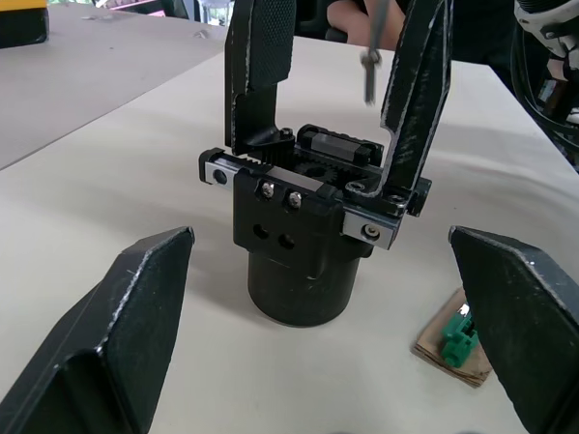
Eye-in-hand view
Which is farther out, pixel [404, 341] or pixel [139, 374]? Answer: pixel [404, 341]
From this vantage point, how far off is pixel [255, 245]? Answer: 13.0 cm
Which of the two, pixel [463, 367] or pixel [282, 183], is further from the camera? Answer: pixel [463, 367]
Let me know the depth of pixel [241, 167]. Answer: 13.0 cm
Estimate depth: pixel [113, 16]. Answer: 66.8 cm
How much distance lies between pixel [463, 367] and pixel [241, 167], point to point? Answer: 11.1 cm
